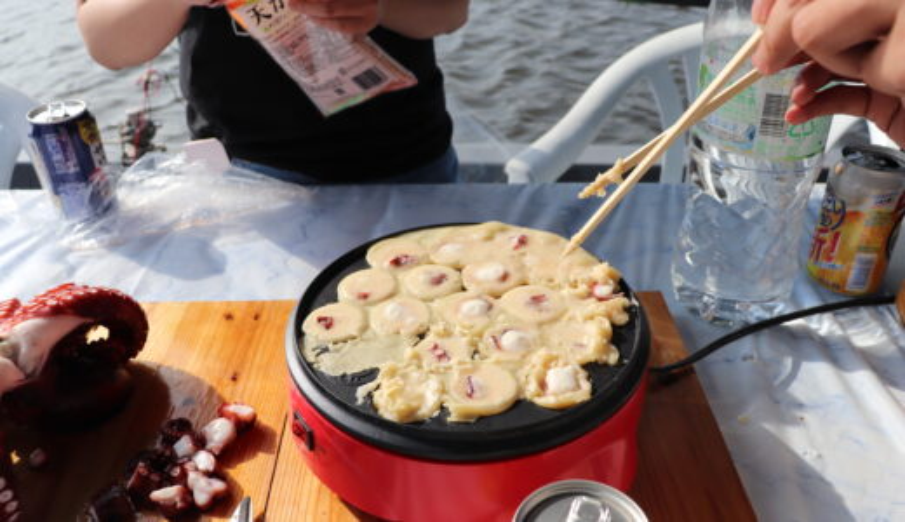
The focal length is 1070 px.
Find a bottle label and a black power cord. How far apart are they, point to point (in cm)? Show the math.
Bottle label: pixel (759, 115), depth ≈ 80.2 cm
Black power cord: pixel (768, 324), depth ≈ 85.8 cm
Difference across the image ≈ 16.2 cm
Depth difference = 85.8 - 80.2 = 5.6 cm
Total distance = √(difference across the image² + depth difference²) = √(16.2² + 5.6²) = 17.1 cm
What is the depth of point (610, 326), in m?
0.74
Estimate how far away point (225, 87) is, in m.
1.05
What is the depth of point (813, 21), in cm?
59.8
